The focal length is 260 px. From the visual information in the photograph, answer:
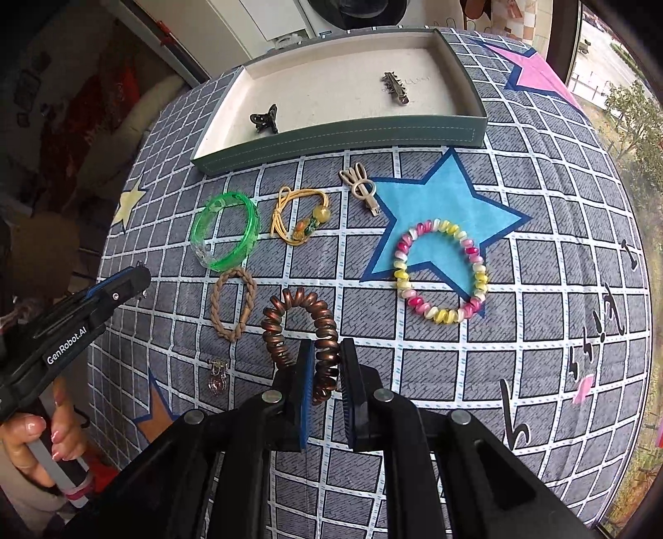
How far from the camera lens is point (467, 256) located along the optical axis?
155 millimetres

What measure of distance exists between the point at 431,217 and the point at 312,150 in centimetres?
12.2

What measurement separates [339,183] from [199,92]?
0.43m

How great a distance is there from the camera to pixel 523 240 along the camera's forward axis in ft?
0.47

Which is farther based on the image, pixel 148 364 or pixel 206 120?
pixel 206 120

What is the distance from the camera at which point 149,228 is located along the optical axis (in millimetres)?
284

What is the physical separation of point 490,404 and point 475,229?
0.12 metres

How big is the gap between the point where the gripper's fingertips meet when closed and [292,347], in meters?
0.06

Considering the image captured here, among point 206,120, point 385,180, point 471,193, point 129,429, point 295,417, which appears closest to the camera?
point 295,417

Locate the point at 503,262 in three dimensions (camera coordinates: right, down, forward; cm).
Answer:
(12.4, -1.4, 14.5)

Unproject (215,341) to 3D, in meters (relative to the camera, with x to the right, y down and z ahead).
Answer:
(-0.094, 0.050, 0.202)

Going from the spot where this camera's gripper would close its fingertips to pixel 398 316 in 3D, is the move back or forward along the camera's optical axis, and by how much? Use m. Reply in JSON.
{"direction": "forward", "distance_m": 0.033}

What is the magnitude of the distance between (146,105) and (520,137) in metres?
1.32

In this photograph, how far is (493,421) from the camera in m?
0.12

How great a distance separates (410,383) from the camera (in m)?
0.15

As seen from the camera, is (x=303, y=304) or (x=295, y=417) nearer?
(x=295, y=417)

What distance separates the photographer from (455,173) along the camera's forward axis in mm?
169

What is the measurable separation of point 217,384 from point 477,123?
0.982 ft

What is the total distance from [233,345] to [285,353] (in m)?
0.09

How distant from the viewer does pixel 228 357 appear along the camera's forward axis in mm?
196

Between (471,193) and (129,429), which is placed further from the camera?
(129,429)

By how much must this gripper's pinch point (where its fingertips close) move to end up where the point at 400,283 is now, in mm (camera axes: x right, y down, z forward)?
(48, -36, 32)

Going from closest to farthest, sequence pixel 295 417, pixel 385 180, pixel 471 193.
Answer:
pixel 295 417, pixel 471 193, pixel 385 180

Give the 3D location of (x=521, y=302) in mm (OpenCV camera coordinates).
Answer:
(134, 13, 134)

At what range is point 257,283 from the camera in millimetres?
202

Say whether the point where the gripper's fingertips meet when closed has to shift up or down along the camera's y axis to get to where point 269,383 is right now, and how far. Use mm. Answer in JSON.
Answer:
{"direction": "down", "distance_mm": 39}

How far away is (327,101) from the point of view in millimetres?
226
